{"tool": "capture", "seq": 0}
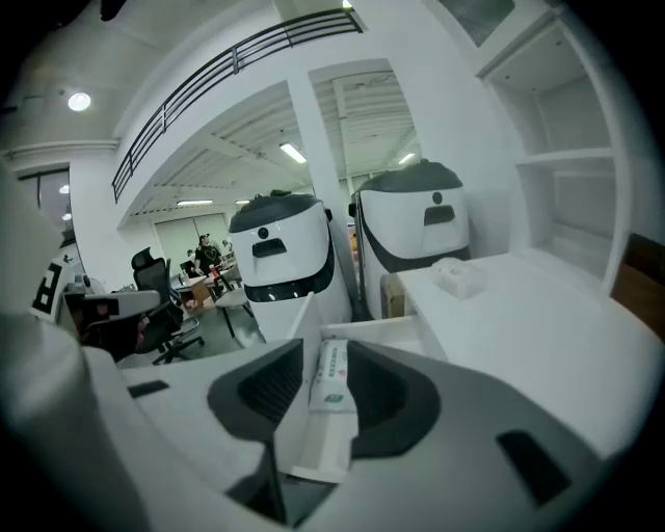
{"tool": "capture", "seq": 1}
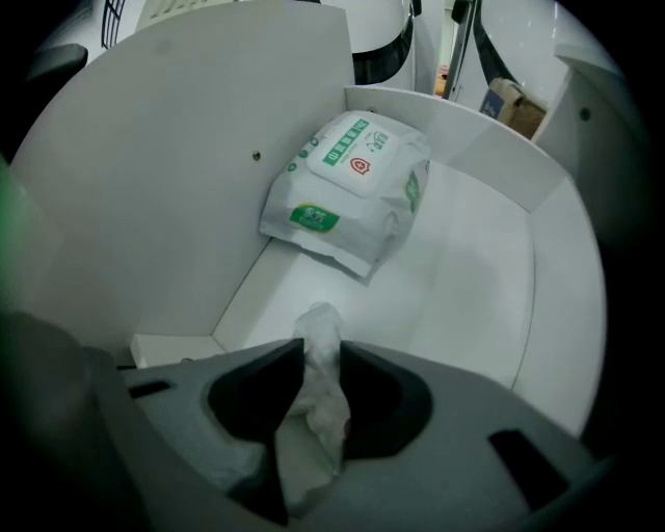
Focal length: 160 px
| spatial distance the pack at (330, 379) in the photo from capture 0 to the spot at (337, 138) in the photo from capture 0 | 373.5 centimetres |
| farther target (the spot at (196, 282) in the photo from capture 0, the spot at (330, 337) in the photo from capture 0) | the spot at (196, 282) in the photo from capture 0 |
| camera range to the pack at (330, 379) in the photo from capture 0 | 29.2 centimetres |
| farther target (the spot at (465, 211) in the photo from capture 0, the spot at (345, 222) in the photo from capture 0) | the spot at (345, 222) in the photo from capture 0 |
